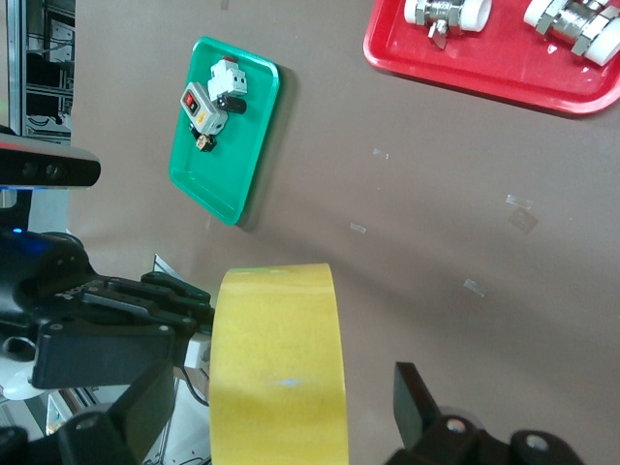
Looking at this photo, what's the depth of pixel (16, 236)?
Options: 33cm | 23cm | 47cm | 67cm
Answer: 23cm
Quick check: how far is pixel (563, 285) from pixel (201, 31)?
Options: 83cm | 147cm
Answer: 83cm
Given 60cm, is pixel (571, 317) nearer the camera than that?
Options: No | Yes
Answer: Yes
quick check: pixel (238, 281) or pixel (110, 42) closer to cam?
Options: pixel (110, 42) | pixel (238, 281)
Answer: pixel (238, 281)
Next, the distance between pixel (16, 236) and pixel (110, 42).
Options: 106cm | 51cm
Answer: 106cm
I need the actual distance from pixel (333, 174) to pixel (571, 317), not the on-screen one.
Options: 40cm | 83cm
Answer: 40cm
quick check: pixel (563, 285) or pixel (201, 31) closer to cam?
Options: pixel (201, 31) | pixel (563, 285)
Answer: pixel (563, 285)
